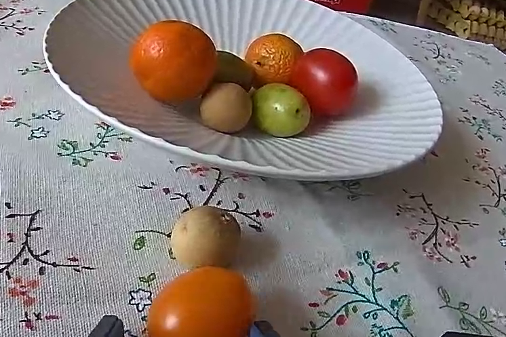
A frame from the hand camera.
Q1. Suppose the green fruit at (281, 109) is dragged straight away from the small orange at (172, 57). Which way does it move in the camera's view, right or left?
A1. right

Q2. In a Cartesian frame with y pointing up over the image, would subtracting the y of the small orange at (172, 57) from the y of the green fruit at (281, 109) give a positive or negative number?
A2. negative

Q3. If the arm swaps the places of the small orange at (172, 57) and the red tomato at (323, 75), which way does the red tomato at (323, 75) travel in the image, right or left?
A3. left

